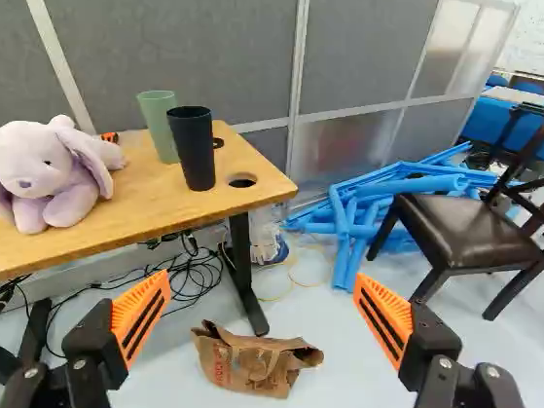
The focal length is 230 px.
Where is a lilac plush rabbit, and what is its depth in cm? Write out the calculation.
Location: (42, 174)
Opposite edges: (40, 123), (61, 227)
Span in the image = √((61 - 40)² + (227 - 123)²) = 106 px
Real span ≈ 18.1 cm
Depth = focal length × real span / span in the image = 230 × 18.1 / 106 = 39.3 cm
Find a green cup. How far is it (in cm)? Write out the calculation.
Location: (159, 126)
Opposite edges: (156, 90), (159, 159)
Span in the image = √((159 - 156)² + (159 - 90)²) = 69 px
Real span ≈ 17.1 cm
Depth = focal length × real span / span in the image = 230 × 17.1 / 69 = 57.0 cm
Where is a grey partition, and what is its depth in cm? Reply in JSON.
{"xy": [364, 48], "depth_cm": 113.8}
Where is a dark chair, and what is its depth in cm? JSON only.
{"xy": [454, 228], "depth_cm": 87.5}
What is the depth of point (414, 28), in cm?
119.8
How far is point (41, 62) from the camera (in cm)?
66.8
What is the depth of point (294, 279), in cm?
122.2
